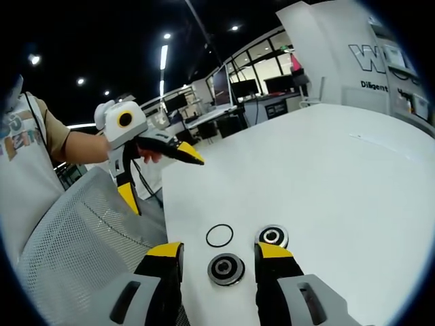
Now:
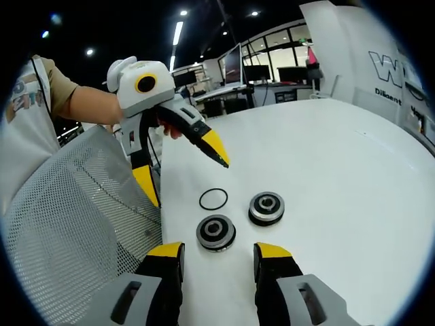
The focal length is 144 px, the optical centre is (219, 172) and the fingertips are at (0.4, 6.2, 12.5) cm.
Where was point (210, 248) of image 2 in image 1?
[222, 284]
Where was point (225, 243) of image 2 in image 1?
[236, 279]
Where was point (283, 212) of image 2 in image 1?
[287, 242]
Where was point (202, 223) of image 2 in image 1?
[212, 263]
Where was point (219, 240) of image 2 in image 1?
[230, 278]
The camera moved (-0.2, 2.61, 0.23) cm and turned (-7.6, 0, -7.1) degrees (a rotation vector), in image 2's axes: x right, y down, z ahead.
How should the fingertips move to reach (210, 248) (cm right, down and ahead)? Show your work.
Match in image 1: (222, 284)
Lens distortion: too large to triangulate
Estimated depth ≈ 13.5 cm
Right of the camera ≈ -0.9 cm
Down from the camera ≈ 7.9 cm
From the fingertips = (right, down, depth) - fingertips = (-0.9, 7.9, 13.5) - (0.4, 6.2, 12.5) = (-1.3, 1.7, 1.0) cm
Between the fingers? maybe
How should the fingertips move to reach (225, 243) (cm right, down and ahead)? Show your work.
Match in image 1: (236, 279)
Lens distortion: too large to triangulate
Estimated depth ≈ 13.5 cm
Right of the camera ≈ 0.7 cm
Down from the camera ≈ 7.3 cm
From the fingertips = (right, down, depth) - fingertips = (0.7, 7.3, 13.5) - (0.4, 6.2, 12.5) = (0.3, 1.1, 1.0) cm
Between the fingers? maybe
